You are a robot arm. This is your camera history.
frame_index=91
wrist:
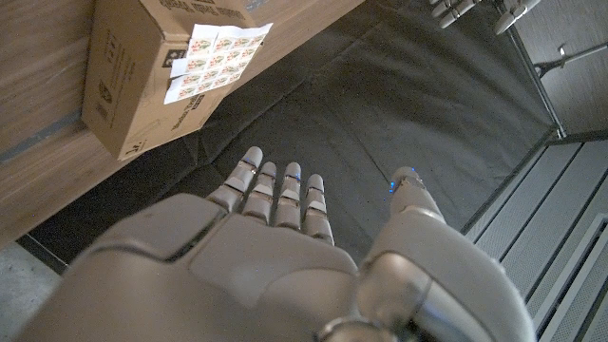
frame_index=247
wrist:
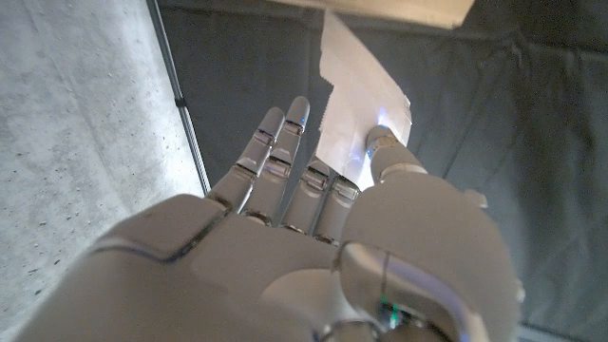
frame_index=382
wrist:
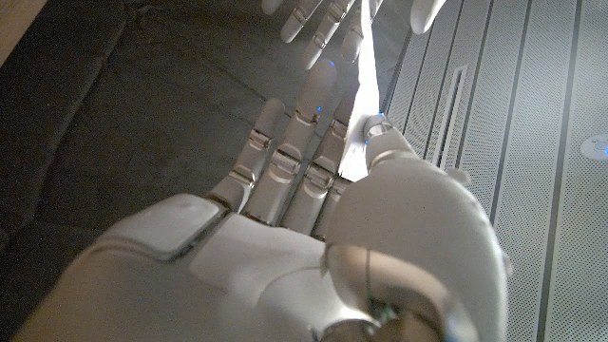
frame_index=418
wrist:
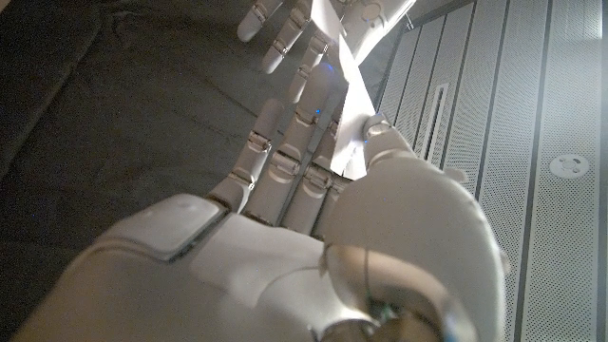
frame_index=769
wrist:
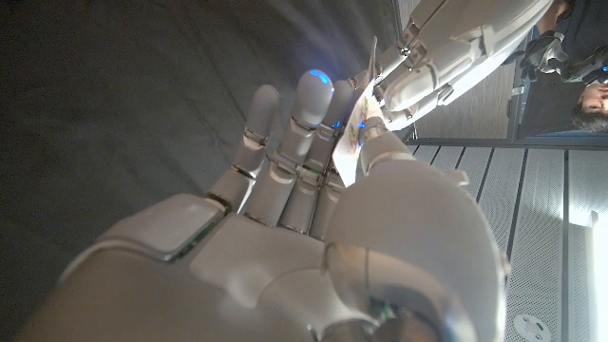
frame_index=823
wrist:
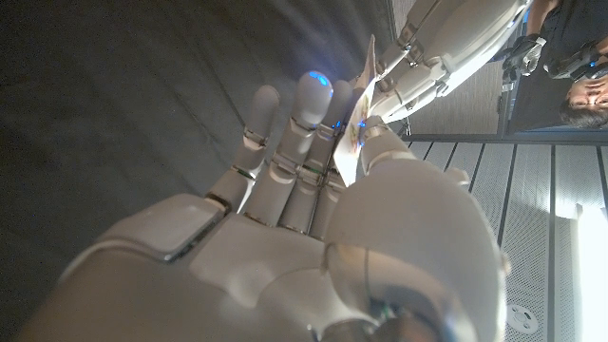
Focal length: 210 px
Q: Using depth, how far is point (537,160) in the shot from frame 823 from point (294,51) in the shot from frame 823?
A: Roughly 2.329 m in a straight line.
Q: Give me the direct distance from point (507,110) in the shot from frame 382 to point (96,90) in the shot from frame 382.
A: Around 1.862 m.
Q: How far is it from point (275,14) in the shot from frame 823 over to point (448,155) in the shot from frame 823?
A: Close to 2.283 m.
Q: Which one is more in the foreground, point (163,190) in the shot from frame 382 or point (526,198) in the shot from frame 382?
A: Point (163,190) in the shot from frame 382 is in front.
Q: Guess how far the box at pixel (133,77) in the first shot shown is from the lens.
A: About 0.198 m.
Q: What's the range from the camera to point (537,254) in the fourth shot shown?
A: Roughly 0.952 m.
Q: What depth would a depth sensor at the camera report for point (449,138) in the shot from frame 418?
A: That's 1.455 m.
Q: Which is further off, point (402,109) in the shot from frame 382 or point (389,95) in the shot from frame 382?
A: Looks like point (402,109) in the shot from frame 382.
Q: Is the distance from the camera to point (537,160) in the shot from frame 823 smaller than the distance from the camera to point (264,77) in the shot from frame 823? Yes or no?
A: no
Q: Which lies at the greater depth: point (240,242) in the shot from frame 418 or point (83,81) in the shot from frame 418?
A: My answer is point (83,81) in the shot from frame 418.
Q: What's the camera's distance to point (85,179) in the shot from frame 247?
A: Point (85,179) in the shot from frame 247 sits about 0.490 m away.
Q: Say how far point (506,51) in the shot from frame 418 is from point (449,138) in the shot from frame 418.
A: That's roughly 0.757 m.
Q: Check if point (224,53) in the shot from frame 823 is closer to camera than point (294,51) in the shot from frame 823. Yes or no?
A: yes
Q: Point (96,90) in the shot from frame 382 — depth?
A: 0.380 m.
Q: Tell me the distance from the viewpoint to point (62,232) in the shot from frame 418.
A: 0.362 m, roughly.
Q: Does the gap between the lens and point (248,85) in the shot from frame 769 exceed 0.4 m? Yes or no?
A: yes
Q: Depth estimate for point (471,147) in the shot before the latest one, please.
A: Maybe 2.229 m.
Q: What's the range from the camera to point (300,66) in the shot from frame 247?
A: Its depth is about 0.492 m.
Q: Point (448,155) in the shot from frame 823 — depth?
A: Approximately 2.204 m.
